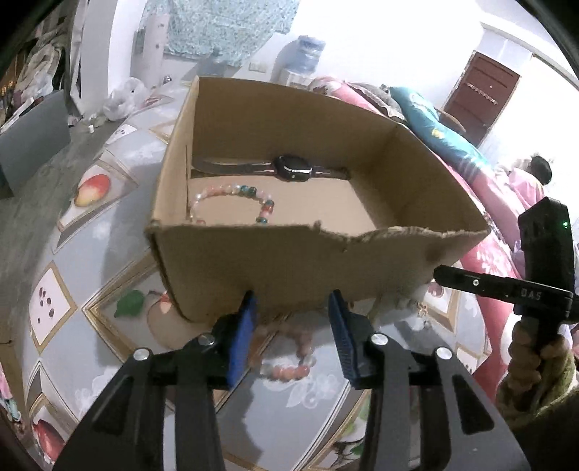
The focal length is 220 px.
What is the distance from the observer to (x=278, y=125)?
25.3cm

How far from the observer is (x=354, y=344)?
0.256 ft

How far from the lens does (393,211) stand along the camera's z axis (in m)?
0.304

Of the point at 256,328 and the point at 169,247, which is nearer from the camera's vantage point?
the point at 169,247

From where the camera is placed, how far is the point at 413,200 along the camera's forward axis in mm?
271

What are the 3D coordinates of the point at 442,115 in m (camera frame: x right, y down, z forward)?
(1.543, -1.308, 1.583)

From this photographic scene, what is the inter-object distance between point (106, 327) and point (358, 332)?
17.7 centimetres

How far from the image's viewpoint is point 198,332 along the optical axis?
0.149 metres

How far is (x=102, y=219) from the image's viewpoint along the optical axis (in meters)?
0.170

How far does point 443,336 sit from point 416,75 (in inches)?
109.19

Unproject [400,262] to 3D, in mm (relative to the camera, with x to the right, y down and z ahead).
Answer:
(76, 12, 140)

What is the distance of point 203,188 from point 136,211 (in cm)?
7.8

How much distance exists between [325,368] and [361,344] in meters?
0.104

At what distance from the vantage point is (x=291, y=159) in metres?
0.289

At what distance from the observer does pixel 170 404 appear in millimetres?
109

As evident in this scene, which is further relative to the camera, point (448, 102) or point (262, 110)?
point (448, 102)

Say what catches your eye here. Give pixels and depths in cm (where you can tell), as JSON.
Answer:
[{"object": "brown cardboard box", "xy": [297, 261], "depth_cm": 10.7}, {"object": "flowery cloth", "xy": [108, 232], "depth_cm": 16.5}, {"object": "pink bead bracelet", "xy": [289, 357]}, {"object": "dark watch", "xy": [293, 168], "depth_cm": 27.8}, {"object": "colorful bead bracelet", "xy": [235, 202]}]

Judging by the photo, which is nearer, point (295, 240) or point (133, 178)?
point (295, 240)
